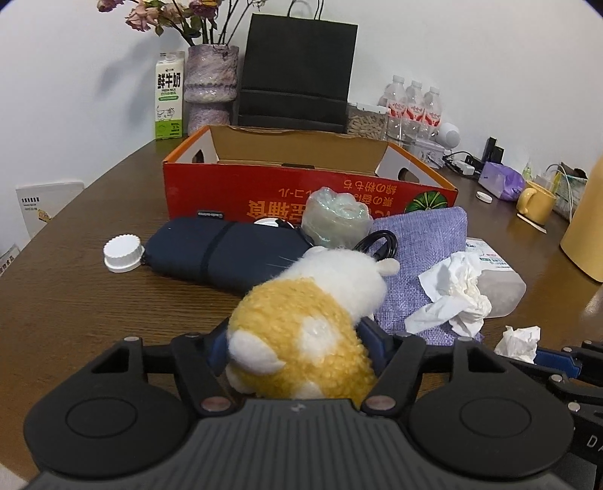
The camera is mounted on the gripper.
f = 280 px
far object the spot at pixel (170, 301) vs the spot at pixel (350, 111) = spot at pixel (350, 111)
far object the spot at pixel (286, 461) vs the spot at pixel (196, 123) = spot at pixel (196, 123)
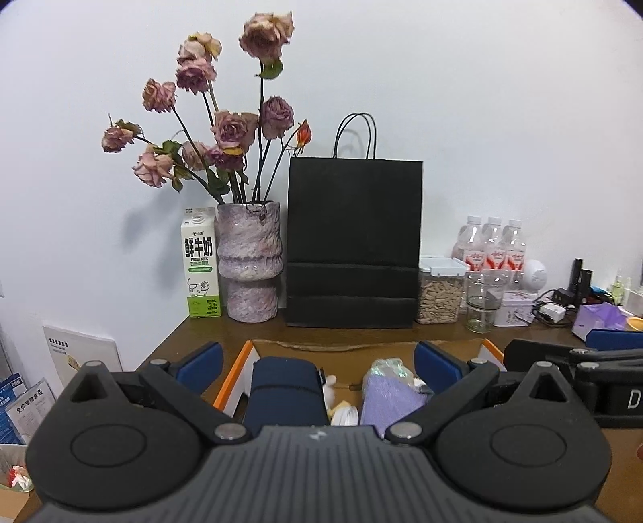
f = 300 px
far object the spot at pixel (244, 133) vs the spot at pixel (522, 128) = spot at pixel (522, 128)
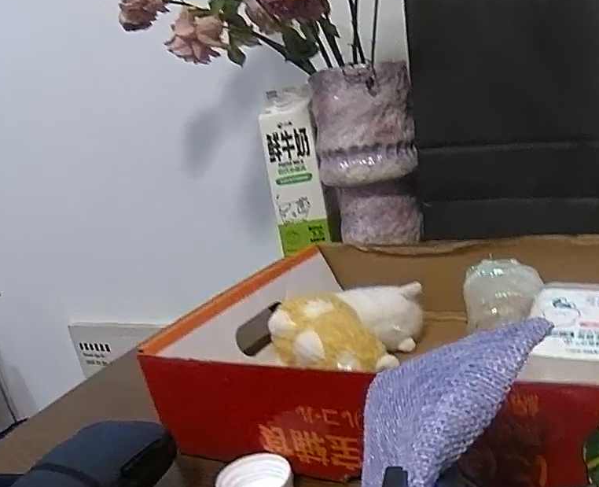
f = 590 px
far object the spot at pixel (387, 358) vs the spot at pixel (281, 4) = spot at pixel (281, 4)
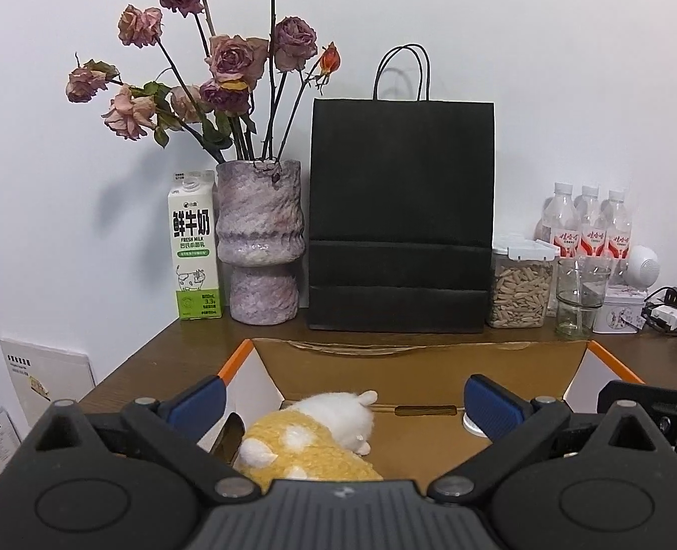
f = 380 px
far object the spot at pixel (417, 217) vs the spot at pixel (197, 6) = spot at pixel (417, 217)
